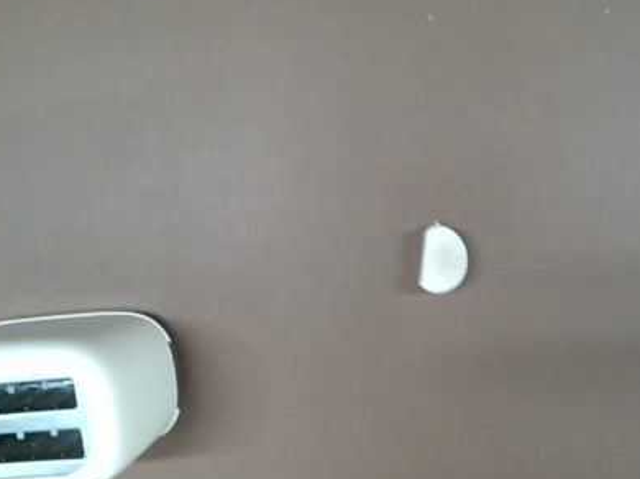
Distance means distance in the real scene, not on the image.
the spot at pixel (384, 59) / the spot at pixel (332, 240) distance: 180 mm
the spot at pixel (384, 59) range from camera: 627 mm
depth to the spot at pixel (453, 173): 623 mm
